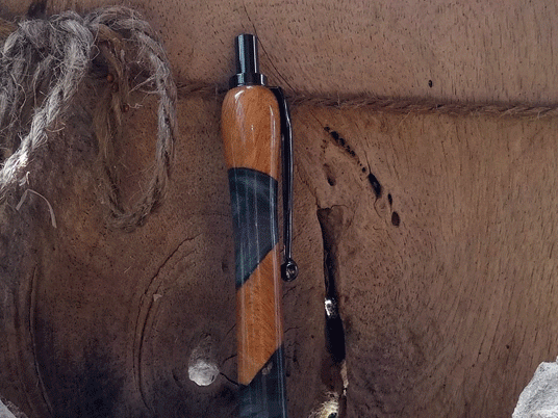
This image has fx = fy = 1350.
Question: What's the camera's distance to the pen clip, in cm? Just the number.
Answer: 30.6

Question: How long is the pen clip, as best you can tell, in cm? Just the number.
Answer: 4.4

